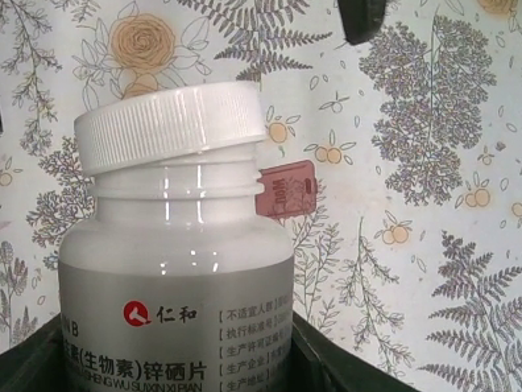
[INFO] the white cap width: 1.1 centimetres
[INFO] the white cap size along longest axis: 3.5 centimetres
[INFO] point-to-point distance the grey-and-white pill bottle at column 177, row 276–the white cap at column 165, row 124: 2.6 centimetres
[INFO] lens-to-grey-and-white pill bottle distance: 9.0 centimetres
